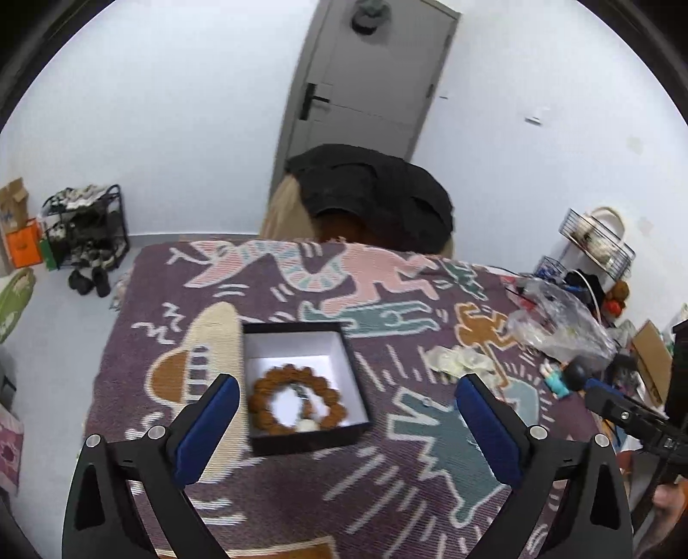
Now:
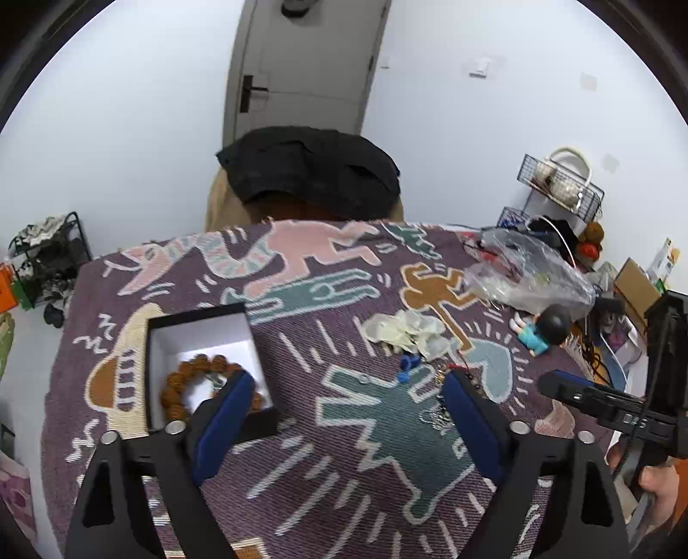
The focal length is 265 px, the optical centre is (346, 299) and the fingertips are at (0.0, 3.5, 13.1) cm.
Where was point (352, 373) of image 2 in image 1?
[417, 396]
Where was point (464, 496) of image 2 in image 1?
[494, 508]
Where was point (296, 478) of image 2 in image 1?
[369, 483]
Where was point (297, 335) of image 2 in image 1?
[371, 356]
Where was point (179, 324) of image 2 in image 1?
[272, 332]
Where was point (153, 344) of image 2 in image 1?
[245, 349]
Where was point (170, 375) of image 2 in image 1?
[259, 380]
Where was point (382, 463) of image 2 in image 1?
[437, 475]
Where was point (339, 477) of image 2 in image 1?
[404, 484]
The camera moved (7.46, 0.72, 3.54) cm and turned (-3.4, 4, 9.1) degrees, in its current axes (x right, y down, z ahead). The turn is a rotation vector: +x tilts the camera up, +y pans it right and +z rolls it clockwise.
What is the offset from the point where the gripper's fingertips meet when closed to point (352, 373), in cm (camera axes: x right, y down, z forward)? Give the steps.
Same point in image 1: (417, 396)
Lens distortion: too large to triangulate
Depth ≈ 27.5 cm
Right of the camera ≈ 0.7 cm
Down from the camera ≈ 7.9 cm
Offset = (right, down, depth) - fingertips = (0.7, 7.9, 27.5) - (0.0, 3.5, 13.1) = (0.7, 4.4, 14.4) cm
Between the fingers? no
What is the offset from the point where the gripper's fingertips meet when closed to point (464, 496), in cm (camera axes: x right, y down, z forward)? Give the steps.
Same point in image 1: (494, 508)
Lens distortion: too large to triangulate
Depth ≈ 18.1 cm
Right of the camera ≈ 11.2 cm
Down from the camera ≈ 18.8 cm
Offset = (right, down, depth) - fingertips = (11.2, 18.8, 18.1) - (0.0, 3.5, 13.1) = (11.2, 15.3, 5.0) cm
Between the fingers? no
